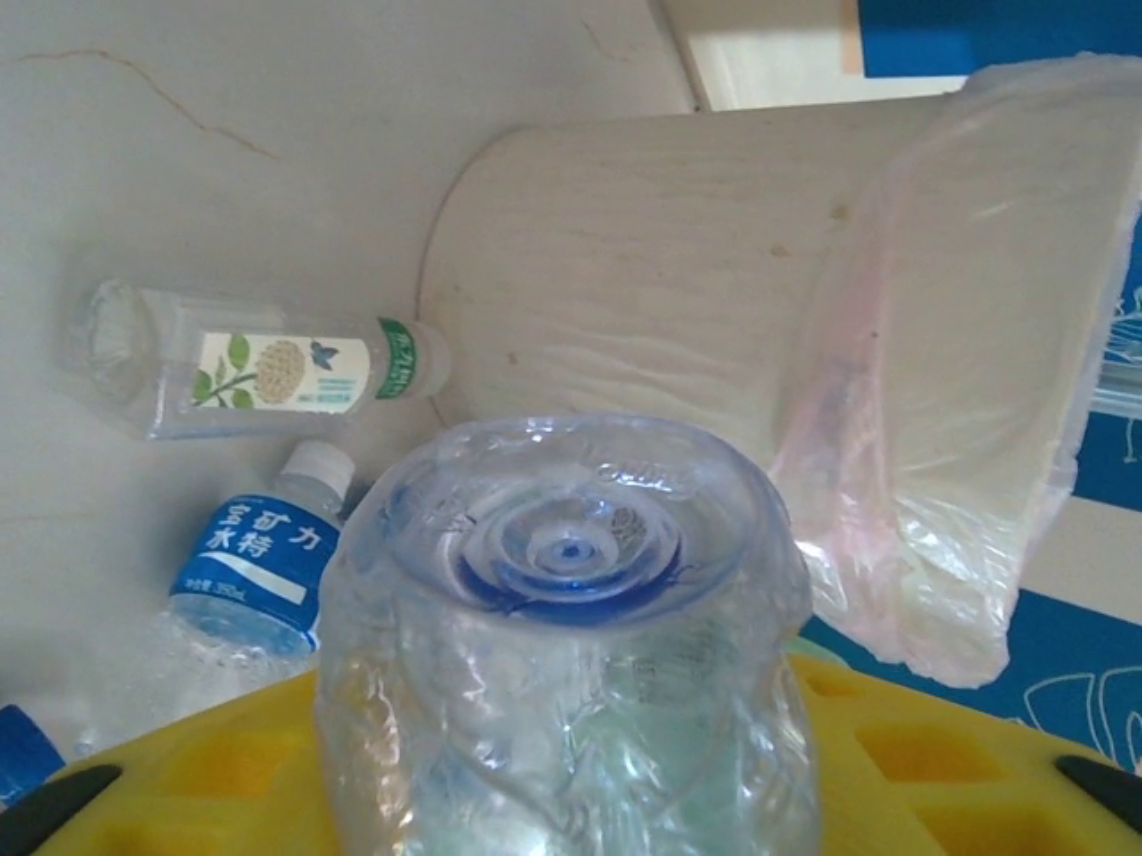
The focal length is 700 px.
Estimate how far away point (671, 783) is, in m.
0.065
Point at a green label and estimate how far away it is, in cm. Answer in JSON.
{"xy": [402, 348], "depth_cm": 32.9}
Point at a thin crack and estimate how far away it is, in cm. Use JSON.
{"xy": [81, 52], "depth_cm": 23.4}
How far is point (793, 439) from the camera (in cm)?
26.0
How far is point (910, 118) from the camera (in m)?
0.269
